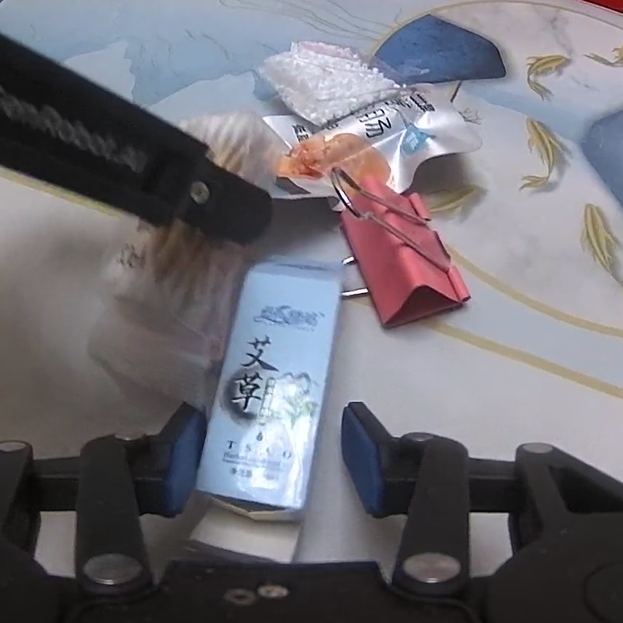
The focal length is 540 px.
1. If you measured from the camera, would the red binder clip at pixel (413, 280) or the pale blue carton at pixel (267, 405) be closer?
the pale blue carton
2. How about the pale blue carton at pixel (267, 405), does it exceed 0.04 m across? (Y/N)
N
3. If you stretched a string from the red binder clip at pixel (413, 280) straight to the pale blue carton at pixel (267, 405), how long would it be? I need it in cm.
~6.7 cm
